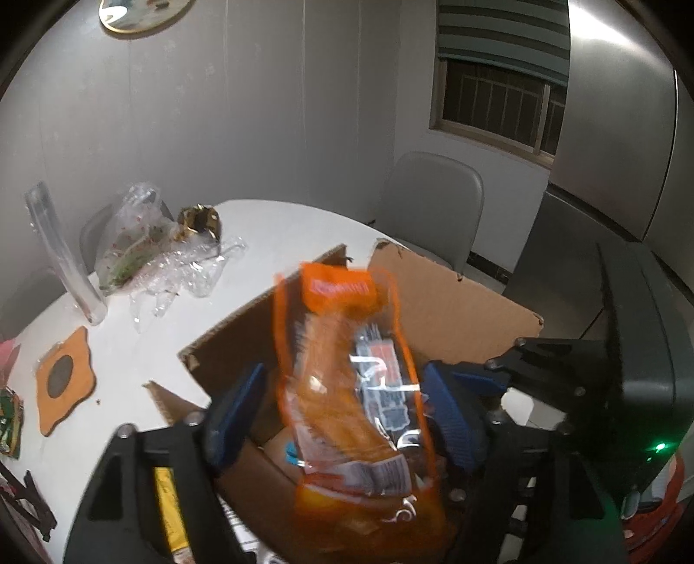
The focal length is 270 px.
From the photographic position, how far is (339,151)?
56.47 inches

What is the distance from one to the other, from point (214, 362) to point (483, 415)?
0.134 m

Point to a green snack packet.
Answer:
(9, 417)

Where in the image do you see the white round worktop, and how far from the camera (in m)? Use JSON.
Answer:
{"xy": [269, 226], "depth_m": 0.580}

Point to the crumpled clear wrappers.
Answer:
(182, 269)

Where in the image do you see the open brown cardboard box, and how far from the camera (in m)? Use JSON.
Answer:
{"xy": [456, 304], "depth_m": 0.189}

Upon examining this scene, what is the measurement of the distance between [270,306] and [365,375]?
70 millimetres

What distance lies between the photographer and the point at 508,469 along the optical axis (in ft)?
0.174

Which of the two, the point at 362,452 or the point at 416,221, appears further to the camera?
the point at 416,221

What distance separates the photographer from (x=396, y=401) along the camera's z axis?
117 millimetres

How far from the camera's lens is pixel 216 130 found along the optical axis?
87.2 cm

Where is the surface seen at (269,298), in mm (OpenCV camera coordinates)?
(-45, 3, 152)

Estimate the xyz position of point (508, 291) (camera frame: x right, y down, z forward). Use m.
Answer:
(0.684, -0.009, 0.975)

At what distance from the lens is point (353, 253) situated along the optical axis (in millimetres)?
502

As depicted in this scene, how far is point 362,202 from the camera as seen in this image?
185.1 centimetres

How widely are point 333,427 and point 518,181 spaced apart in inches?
71.28

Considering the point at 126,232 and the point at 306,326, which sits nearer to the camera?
the point at 306,326

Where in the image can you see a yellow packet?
(171, 512)

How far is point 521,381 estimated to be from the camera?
13.1 centimetres

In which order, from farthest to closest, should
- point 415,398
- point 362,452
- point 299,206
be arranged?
point 299,206, point 415,398, point 362,452

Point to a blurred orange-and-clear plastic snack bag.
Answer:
(347,391)

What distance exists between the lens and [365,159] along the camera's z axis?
1627mm

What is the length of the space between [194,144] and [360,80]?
103.5 centimetres
